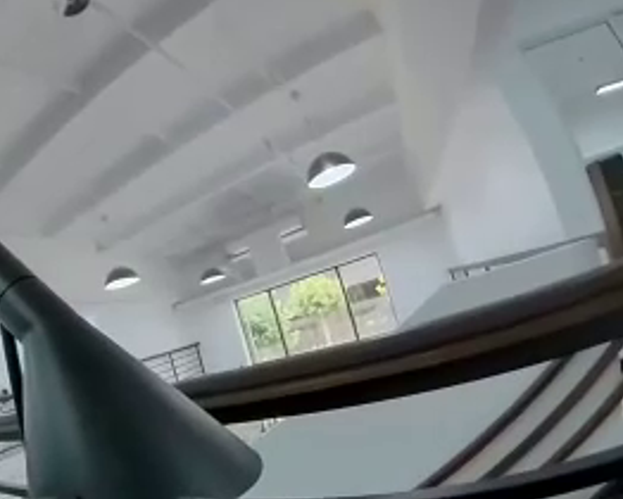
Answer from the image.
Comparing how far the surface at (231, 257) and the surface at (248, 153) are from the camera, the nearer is the surface at (248, 153).
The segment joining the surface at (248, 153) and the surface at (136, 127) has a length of 2.02 metres.
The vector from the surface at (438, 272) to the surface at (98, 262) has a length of 6.64 metres.
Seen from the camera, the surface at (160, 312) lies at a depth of 6.69 metres.
